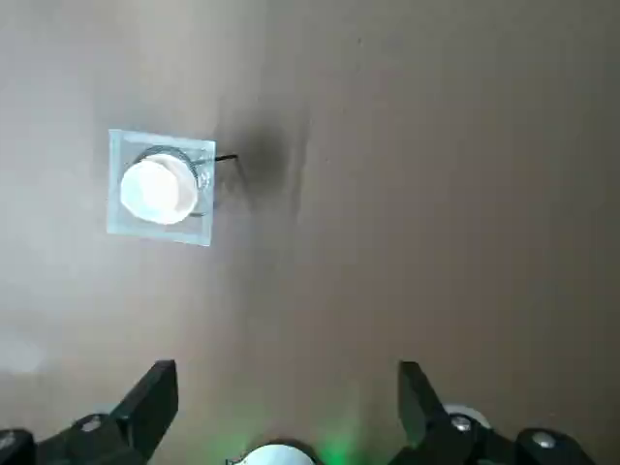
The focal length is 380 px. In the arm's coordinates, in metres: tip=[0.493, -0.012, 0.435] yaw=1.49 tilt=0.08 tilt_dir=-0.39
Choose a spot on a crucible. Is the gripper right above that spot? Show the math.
Crucible: pixel (160, 187)
Going straight down, the gripper lands at: (313, 214)
Offset right in the image ≈ -0.177 m
Offset up in the image ≈ 0.054 m
Image right, in the arm's axes = (cos(yaw), sin(yaw)) = (cos(1.49), sin(1.49)) = (0.081, 0.997)
Image up, in the arm's axes = (-sin(yaw), cos(yaw)) = (-0.997, 0.081)
Move = offset right × image right + offset up × image up = -0.177 × (0.081, 0.997) + 0.054 × (-0.997, 0.081) = (-0.068, -0.172) m
Goal = tip + move = (0.493, -0.012) + (-0.068, -0.172) = (0.425, -0.184) m
Distance to move = √((-0.068)² + (-0.172)²) = 0.185 m
Lined up (within 0.02 m)? 0.185 ≥ 0.02, so no
